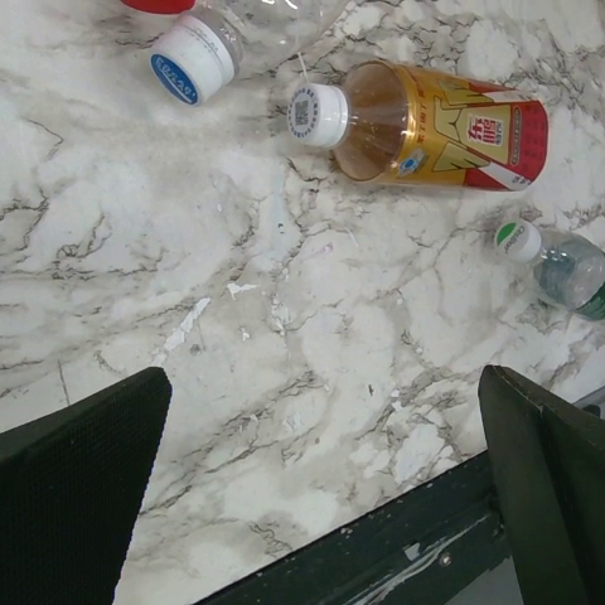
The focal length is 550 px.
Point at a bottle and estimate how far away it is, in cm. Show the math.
Pixel: (420, 126)
Edges: (414, 183), (421, 70)
Apparent size = sqrt((421 - 414)^2 + (183 - 70)^2) = 113 px
Physical size ≈ 6.0 cm
Depth = focal length * physical size / apparent size = 550 * 6.0 / 113 = 29.2 cm
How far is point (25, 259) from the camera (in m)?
0.228
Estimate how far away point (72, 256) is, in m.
0.241
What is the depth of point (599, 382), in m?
0.640
